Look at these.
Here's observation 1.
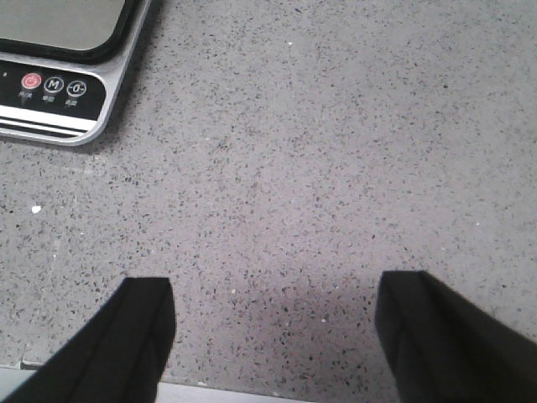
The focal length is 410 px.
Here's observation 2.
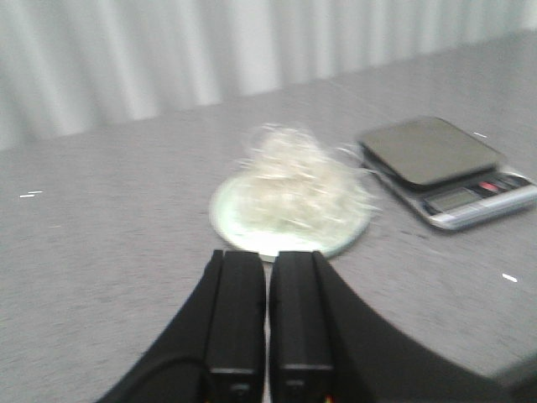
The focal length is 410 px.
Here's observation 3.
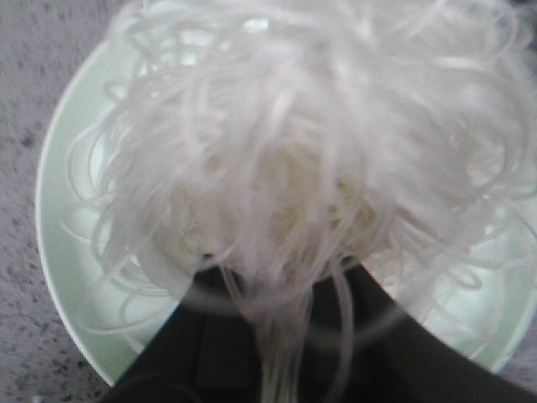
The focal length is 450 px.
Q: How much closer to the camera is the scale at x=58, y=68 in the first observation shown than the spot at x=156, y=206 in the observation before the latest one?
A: 275 mm
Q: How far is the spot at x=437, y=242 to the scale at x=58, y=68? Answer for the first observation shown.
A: Approx. 266 mm
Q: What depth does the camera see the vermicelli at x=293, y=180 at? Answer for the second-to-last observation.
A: Approx. 447 mm
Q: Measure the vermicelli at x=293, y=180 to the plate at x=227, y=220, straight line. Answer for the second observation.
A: Approx. 98 mm
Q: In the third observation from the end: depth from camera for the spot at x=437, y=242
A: Approx. 263 mm
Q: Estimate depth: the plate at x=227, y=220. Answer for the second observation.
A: Approx. 485 mm
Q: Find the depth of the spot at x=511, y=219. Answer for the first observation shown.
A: Approx. 272 mm
